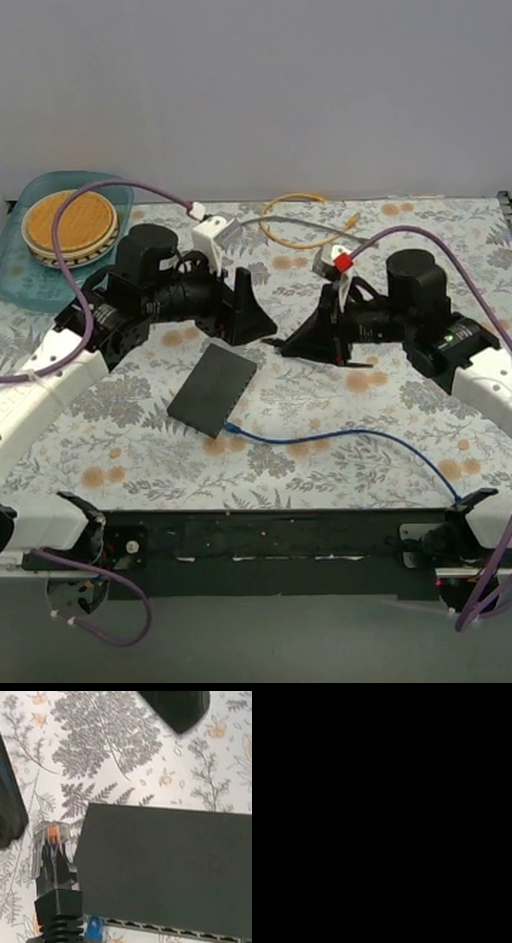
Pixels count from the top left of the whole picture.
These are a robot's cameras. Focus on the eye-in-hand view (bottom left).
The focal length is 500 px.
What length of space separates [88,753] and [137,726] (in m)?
0.053

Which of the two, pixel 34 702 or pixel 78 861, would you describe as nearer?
pixel 78 861

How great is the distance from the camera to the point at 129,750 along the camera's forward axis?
1.586ft

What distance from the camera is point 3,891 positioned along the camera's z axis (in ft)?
1.412

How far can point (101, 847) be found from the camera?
1.331 ft

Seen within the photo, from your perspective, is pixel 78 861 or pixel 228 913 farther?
pixel 78 861

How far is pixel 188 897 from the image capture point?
1.215 ft

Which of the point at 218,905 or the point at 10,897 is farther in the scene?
the point at 10,897

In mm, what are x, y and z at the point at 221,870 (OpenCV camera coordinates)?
(70, 41, 376)

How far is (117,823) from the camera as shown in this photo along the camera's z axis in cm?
41.5

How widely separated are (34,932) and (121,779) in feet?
0.530

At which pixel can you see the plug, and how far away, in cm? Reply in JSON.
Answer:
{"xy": [53, 860], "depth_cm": 13.4}

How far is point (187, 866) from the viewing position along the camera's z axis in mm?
383

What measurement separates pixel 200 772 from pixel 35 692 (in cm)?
21.1

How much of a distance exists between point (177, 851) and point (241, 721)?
153mm

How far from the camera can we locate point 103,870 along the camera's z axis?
39.4 centimetres

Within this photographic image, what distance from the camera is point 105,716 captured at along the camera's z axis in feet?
1.679

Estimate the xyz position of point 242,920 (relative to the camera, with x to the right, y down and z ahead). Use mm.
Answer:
(82, 74, 354)
